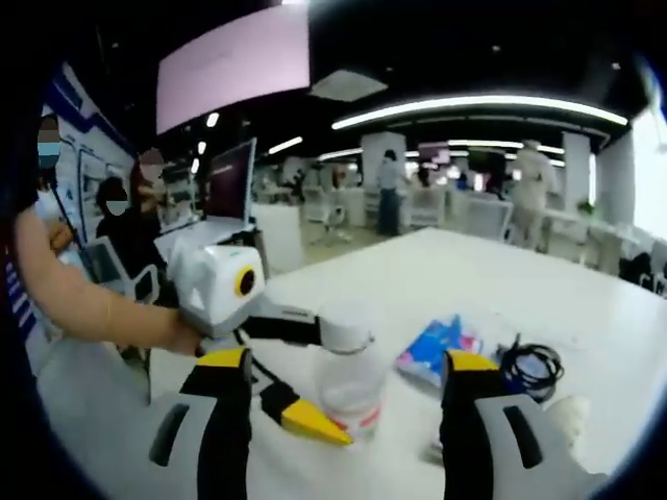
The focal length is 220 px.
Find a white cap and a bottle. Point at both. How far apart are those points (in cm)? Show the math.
White cap: pixel (346, 322), depth ≈ 12.4 cm
Bottle: pixel (350, 370), depth ≈ 12.8 cm
Gap in the image plane ≈ 3.5 cm
Depth gap = 12.8 − 12.4 = 0.4 cm
Distance = √(gap in the image plane² + depth gap²) = √(3.5² + 0.4²) = 3.5 cm
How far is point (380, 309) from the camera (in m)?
0.429
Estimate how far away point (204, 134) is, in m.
3.573
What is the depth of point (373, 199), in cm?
391.4
